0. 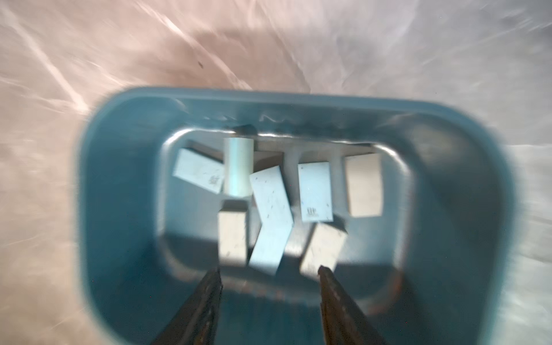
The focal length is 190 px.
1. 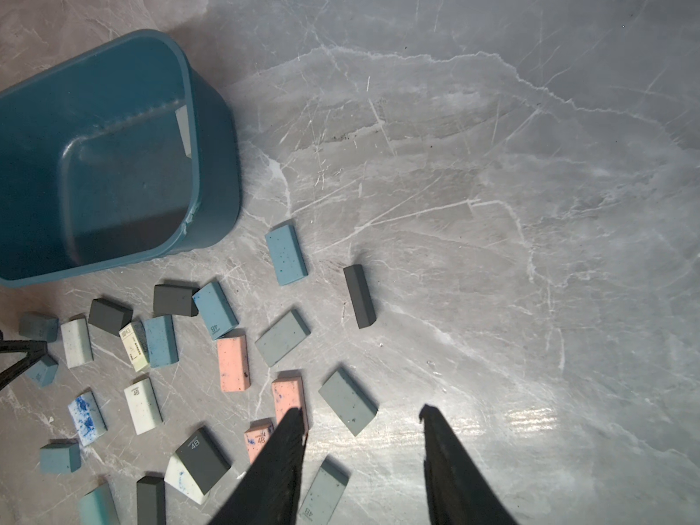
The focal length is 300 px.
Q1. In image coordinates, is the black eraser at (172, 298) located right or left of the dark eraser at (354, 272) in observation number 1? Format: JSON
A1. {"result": "left"}

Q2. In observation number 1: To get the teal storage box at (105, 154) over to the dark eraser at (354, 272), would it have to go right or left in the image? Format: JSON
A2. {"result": "right"}

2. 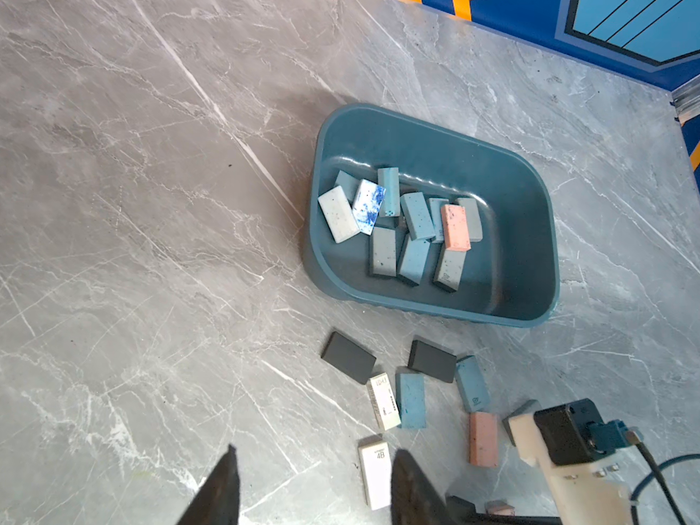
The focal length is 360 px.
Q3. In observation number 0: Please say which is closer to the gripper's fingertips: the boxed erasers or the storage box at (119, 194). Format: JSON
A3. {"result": "boxed erasers"}

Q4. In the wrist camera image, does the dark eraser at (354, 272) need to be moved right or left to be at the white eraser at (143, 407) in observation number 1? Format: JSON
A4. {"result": "left"}

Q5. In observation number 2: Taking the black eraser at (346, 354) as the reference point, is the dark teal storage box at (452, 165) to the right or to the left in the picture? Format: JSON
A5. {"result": "right"}

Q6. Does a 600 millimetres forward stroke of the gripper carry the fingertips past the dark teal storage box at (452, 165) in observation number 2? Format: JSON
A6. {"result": true}

